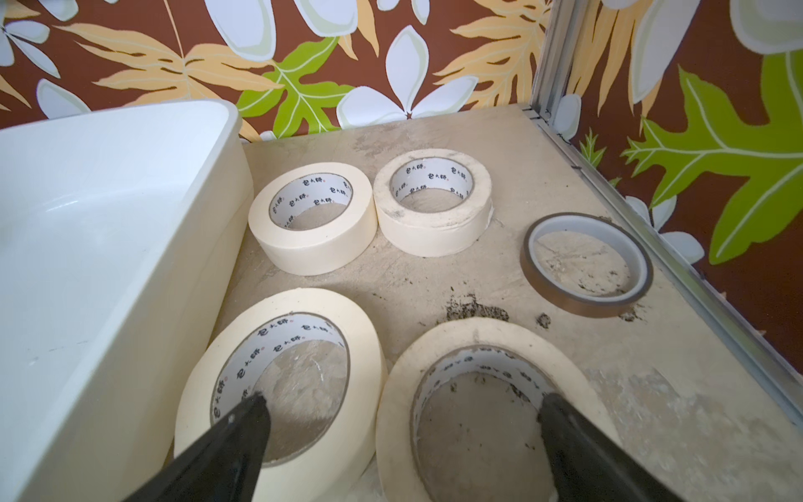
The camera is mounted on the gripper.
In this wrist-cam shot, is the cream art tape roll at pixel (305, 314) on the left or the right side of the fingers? left
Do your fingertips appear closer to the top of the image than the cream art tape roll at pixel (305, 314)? no
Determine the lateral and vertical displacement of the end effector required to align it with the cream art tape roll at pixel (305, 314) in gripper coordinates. left: 65 millimetres and down: 34 millimetres
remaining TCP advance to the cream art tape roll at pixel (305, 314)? ~90 millimetres
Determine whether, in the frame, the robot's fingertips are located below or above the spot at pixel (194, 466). above
